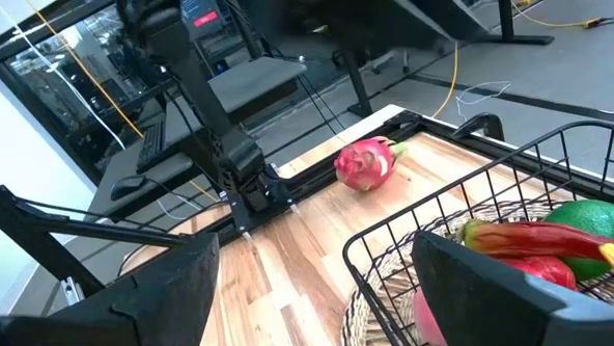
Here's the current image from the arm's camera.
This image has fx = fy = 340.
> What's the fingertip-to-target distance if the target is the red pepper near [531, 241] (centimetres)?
Approximately 29.1 cm
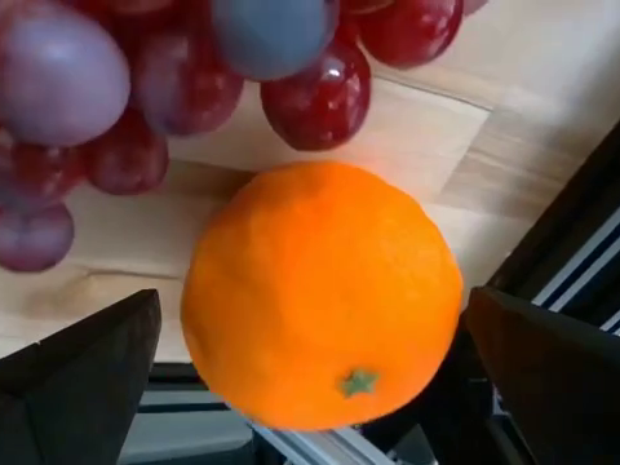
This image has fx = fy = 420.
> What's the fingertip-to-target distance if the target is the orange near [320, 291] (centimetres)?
Approximately 1.6 cm
